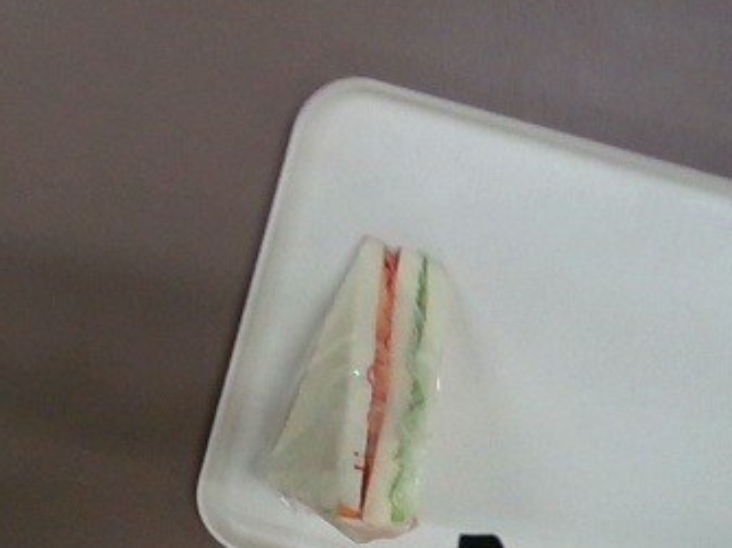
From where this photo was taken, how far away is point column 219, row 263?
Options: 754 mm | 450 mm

450 mm

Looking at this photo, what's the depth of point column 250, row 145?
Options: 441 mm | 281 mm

441 mm

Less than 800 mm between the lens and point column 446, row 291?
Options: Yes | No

Yes

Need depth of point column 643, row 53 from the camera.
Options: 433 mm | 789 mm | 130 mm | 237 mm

433 mm

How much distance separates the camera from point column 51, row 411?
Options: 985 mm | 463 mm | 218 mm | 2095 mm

463 mm

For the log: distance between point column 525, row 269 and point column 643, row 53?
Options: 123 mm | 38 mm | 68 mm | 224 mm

123 mm

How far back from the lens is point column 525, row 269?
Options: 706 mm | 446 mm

446 mm

